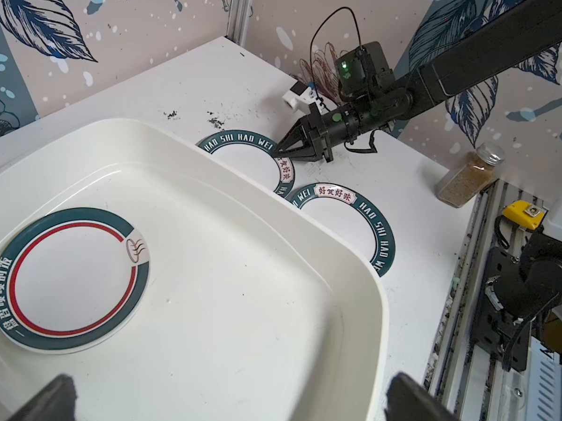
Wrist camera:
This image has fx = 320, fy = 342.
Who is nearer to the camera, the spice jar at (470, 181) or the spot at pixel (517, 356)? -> The spot at pixel (517, 356).
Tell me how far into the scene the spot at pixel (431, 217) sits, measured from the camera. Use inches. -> 25.2 in.
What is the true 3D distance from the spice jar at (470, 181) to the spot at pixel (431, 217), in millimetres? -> 87 mm.
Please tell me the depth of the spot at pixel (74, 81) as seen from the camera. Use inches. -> 21.4 in.
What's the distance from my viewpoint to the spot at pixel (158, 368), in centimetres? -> 34.6 cm.
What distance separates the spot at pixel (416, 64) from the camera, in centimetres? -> 71.8 cm.
